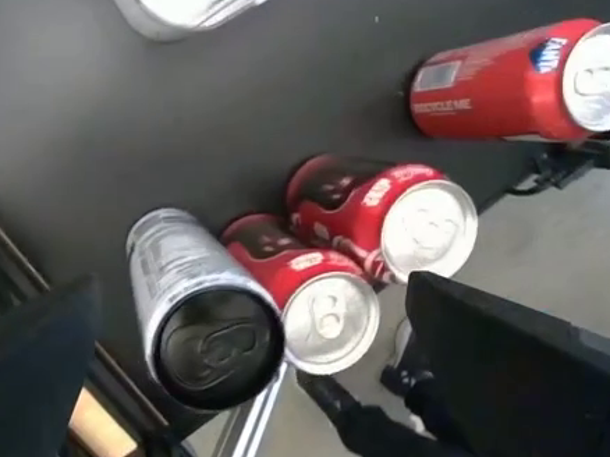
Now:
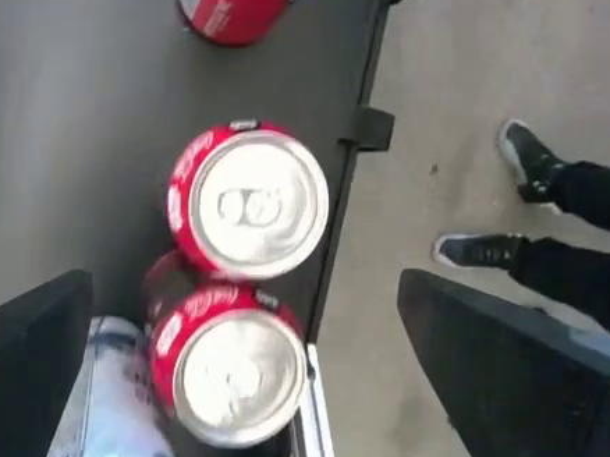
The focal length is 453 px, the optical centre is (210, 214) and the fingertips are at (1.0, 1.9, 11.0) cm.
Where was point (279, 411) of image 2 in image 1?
[342, 359]
